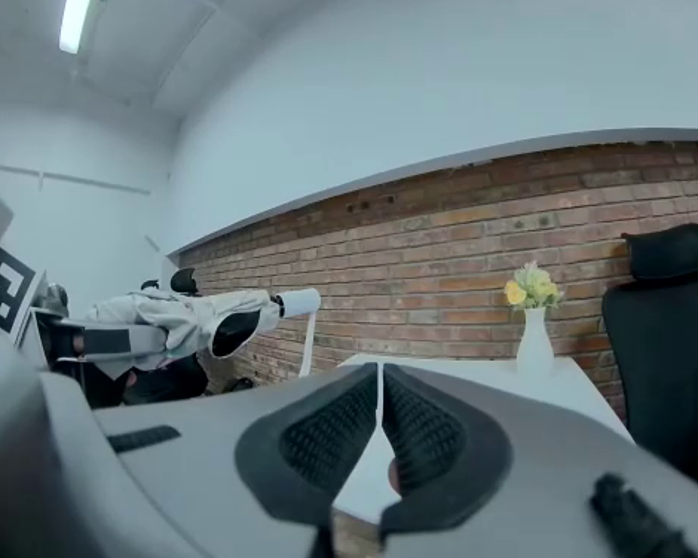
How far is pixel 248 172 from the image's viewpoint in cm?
121.3

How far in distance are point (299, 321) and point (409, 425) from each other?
3.769ft

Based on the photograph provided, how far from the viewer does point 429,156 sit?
24.86 inches

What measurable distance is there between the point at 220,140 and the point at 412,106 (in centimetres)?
158.1

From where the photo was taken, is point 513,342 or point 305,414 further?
point 513,342

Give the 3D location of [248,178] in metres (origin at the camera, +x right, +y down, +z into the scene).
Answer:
(-0.602, -0.574, 1.209)

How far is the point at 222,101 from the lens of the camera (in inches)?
61.68

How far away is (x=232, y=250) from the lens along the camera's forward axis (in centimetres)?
158.1

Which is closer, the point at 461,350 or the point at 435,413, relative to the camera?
the point at 435,413

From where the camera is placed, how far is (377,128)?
73.2cm

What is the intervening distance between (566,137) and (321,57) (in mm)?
1237

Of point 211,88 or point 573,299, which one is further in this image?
point 211,88

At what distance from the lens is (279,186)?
3.411ft

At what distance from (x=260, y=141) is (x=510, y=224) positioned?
4.424 feet

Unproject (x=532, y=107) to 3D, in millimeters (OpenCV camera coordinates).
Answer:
(547, -516, 432)

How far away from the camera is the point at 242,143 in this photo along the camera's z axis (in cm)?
127.6

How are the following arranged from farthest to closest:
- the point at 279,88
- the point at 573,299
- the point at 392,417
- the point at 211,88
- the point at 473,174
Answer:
the point at 211,88 > the point at 279,88 > the point at 473,174 > the point at 573,299 > the point at 392,417

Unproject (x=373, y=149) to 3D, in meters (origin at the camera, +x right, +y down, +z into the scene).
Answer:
(0.082, -0.479, 0.746)

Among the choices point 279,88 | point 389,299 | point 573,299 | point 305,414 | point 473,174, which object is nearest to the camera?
point 305,414

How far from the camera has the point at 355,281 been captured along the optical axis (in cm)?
97.6

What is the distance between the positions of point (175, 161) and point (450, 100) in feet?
10.204

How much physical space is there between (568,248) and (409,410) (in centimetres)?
81.0

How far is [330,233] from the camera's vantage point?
104.8 centimetres
